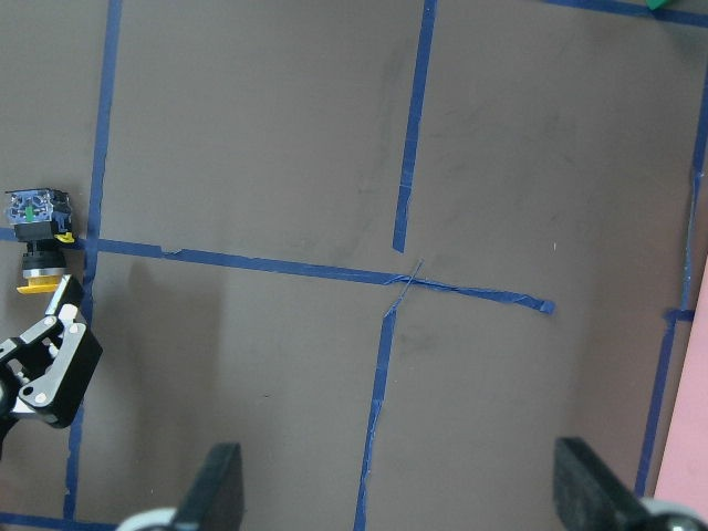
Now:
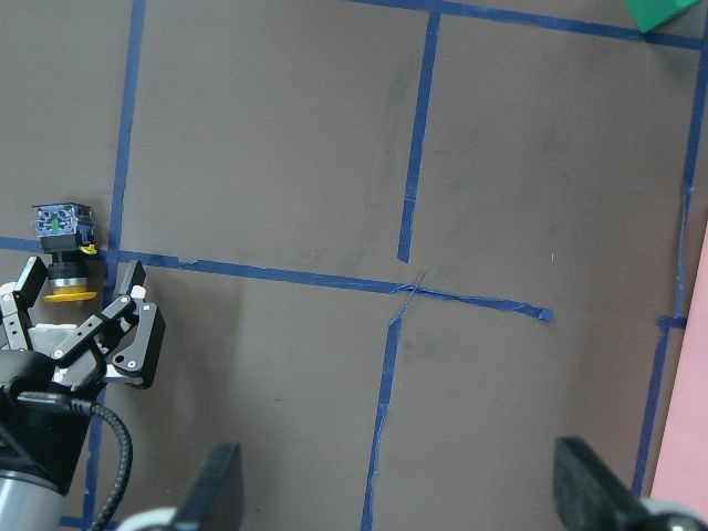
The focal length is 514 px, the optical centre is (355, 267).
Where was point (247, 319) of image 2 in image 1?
[234, 311]
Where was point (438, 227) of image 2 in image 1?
[435, 214]
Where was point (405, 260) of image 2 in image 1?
[400, 249]
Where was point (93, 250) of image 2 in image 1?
[70, 239]
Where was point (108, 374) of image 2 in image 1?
moved
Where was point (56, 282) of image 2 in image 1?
[31, 272]
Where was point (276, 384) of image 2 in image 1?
[265, 379]
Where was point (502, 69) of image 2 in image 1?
[503, 47]
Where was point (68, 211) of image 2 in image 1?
[43, 197]
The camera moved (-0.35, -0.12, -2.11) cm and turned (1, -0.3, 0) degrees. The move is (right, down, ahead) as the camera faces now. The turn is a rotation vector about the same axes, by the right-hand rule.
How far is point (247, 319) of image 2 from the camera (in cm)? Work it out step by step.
In image 1: (234, 311)
Lens distortion: small
With the camera's turn undone = (234, 311) rotated by (-1, 0.3, 0) degrees = (237, 320)
Shift in x = 237 - 247 = -10 px
Pixels from centre = 237 - 355 = -118 px
Depth = (focal length * move right - pixels from centre * move ahead) / shift = (514 * (-0.35) - (-118) * (-2.11)) / (-10) = (-179.9 - 248.98) / (-10) = -428.88 / (-10) = 42.9 cm
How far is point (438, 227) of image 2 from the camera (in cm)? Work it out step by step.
In image 1: (435, 214)
Lens distortion: small
With the camera's turn undone = (435, 214) rotated by (-1, 0.3, 0) degrees = (438, 223)
Shift in y = 223 - 227 = -4 px, too small to triangulate
Depth by eye: about 43.4 cm
